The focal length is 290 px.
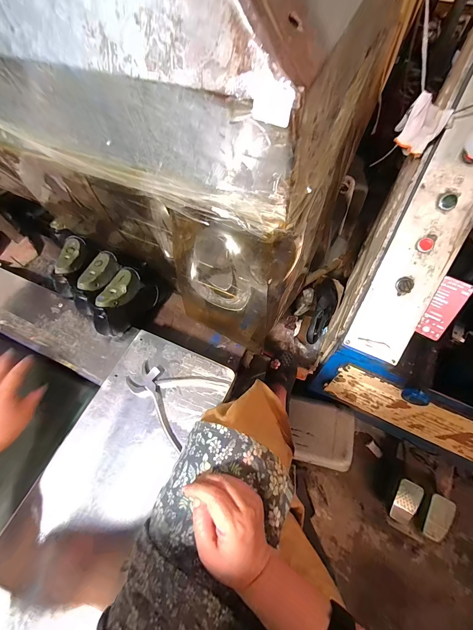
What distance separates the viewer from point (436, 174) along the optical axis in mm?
585

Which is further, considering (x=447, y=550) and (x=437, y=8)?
(x=437, y=8)

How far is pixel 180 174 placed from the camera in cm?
34.6

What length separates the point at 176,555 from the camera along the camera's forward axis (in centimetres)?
34.9

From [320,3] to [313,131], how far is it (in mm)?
89

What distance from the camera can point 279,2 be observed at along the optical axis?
20.9cm

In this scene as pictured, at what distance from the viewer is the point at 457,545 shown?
40.29 inches

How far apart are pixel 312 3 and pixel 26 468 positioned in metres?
0.75

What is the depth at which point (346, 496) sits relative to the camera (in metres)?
1.12

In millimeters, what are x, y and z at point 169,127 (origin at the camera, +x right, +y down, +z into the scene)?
(-67, -189, 291)

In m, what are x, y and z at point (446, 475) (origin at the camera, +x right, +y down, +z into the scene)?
(0.780, 0.597, 1.070)

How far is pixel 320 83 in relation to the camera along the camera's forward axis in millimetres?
255

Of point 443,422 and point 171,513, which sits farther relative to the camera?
point 443,422

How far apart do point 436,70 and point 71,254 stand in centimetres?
162.3

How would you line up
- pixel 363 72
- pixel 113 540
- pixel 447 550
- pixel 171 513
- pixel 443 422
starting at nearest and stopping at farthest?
pixel 171 513 → pixel 363 72 → pixel 113 540 → pixel 443 422 → pixel 447 550

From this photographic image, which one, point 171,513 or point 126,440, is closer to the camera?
point 171,513

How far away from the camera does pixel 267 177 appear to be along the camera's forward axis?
0.29m

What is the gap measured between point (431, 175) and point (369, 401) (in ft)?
2.05

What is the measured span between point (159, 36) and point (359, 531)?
1432 mm

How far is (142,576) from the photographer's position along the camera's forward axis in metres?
0.35

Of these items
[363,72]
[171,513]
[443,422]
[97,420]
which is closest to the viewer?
[171,513]

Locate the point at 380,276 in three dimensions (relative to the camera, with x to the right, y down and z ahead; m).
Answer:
(0.324, -0.086, 0.649)

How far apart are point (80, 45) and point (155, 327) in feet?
1.67
